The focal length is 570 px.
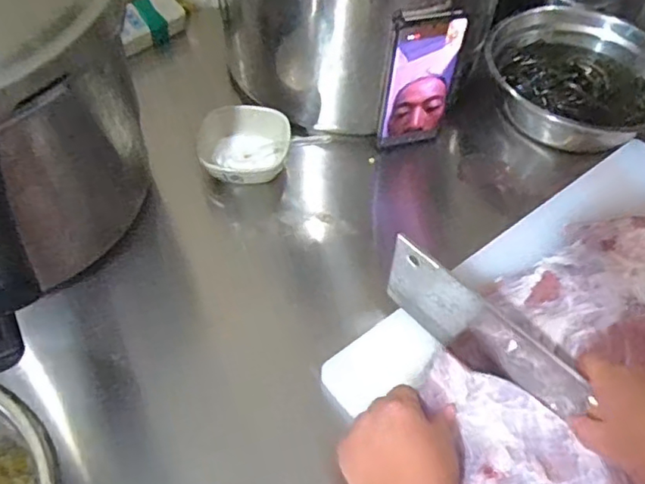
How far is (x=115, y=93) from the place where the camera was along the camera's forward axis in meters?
0.50

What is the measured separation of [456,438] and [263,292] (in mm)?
482

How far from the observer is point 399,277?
1.616ft

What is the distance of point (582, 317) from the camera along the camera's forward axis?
456 millimetres

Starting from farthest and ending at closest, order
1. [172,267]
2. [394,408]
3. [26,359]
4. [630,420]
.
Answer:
[172,267] → [26,359] → [394,408] → [630,420]

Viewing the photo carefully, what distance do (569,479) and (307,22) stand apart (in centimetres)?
49.9

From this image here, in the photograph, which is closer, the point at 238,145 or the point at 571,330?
the point at 571,330

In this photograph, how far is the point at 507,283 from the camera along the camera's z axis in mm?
517

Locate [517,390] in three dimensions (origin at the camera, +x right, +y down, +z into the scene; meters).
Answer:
(0.150, 0.115, 0.440)

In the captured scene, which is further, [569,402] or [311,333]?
[311,333]

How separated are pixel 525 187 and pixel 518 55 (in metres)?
0.17

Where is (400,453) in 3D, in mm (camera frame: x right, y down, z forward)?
(51, 138, 374)

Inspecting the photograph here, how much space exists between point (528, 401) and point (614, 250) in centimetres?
16.7

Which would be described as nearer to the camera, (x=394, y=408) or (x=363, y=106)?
(x=394, y=408)

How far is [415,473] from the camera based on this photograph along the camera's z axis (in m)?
0.36

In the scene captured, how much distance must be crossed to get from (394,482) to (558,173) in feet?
1.62

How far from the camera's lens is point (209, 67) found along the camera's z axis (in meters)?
0.99

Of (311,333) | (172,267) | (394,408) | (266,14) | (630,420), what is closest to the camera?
(630,420)

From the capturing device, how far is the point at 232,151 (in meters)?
0.64

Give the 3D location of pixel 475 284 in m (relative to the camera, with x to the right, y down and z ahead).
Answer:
(0.143, 0.040, 0.536)

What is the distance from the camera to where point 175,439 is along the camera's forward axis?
81.8 centimetres

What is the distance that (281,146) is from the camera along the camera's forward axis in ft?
2.08
